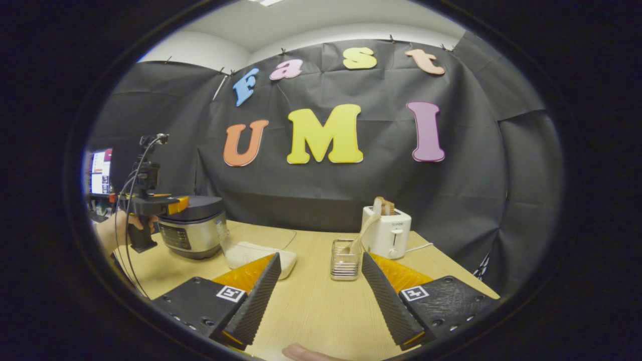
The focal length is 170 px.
the white toaster located at (388,230) depth (centimetres):
44
depth of the spot at (341,271) (centimetres):
37
estimated 3D distance, the spot at (228,142) to the spot at (400,169) (centimetres):
95
straight-line distance the white toaster located at (388,230) to the wooden table located at (311,301) (centimetres):
30
